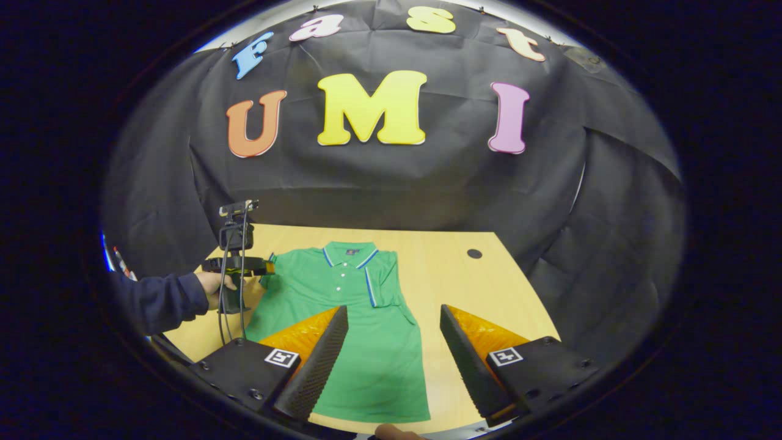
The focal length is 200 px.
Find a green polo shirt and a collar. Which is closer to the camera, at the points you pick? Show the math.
Green polo shirt: at (343, 274), depth ≈ 51.9 cm
Collar: at (362, 251), depth ≈ 62.0 cm
Depths: 51.9 < 62.0
Closer: green polo shirt
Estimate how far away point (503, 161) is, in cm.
57.5
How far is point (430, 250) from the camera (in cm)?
64.6
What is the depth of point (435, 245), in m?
0.675
